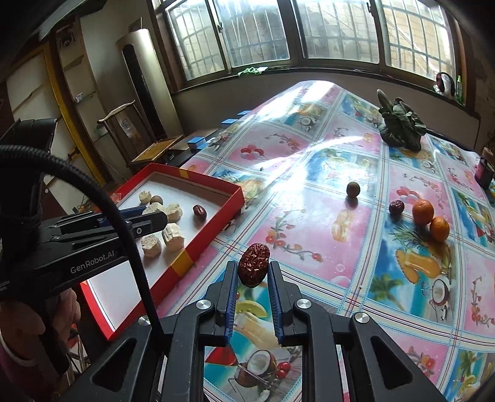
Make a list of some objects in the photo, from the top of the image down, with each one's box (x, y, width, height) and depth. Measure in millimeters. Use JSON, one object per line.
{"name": "blue box", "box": [187, 137, 19, 13], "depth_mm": 432}
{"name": "brown round nut", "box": [346, 182, 14, 16], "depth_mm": 234}
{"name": "brown round nut", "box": [150, 195, 13, 10], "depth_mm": 290}
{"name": "brown round nut", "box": [389, 200, 16, 16], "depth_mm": 195}
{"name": "brown round nut", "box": [193, 205, 14, 16], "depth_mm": 256}
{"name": "beige dried chunk", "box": [162, 223, 23, 28], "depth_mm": 220}
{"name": "beige dried chunk", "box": [141, 234, 21, 24], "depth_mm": 224}

